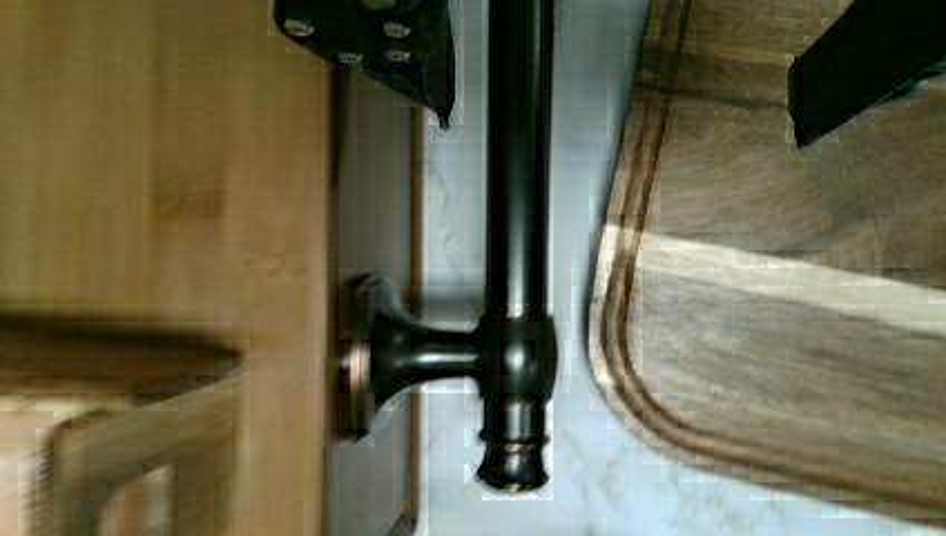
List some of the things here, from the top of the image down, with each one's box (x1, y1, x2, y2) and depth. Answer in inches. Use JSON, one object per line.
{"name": "wooden cutting board", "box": [589, 0, 946, 523], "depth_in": 10.9}
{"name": "black metal handle", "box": [339, 0, 558, 491], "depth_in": 8.5}

